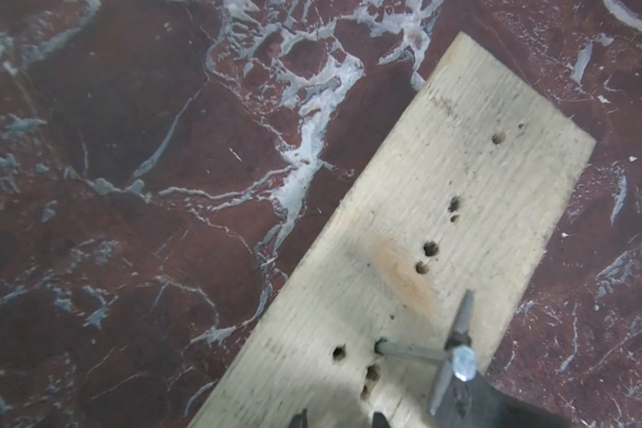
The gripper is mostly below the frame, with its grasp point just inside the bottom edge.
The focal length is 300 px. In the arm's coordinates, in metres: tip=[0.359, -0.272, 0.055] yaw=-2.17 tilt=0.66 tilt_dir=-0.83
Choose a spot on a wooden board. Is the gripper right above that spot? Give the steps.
Wooden board: pixel (355, 294)
Going straight down, the gripper lands at: (335, 419)
Error right in the image ≈ 0.007 m
Error up in the image ≈ 0.039 m
Image right, in the arm's axes = (cos(yaw), sin(yaw)) = (cos(-2.17), sin(-2.17)) = (-0.564, -0.826)
Image up, in the arm's axes = (-sin(yaw), cos(yaw)) = (0.826, -0.564)
Move = error right × image right + error up × image up = 0.007 × (-0.564, -0.826) + 0.039 × (0.826, -0.564) = (0.028, -0.028) m
New position = tip + move = (0.359, -0.272) + (0.028, -0.028) = (0.387, -0.300) m
Length of the move = √(0.028² + (-0.028)²) = 0.040 m
Lined up (within 0.02 m)? 0.040 ≥ 0.02, so no
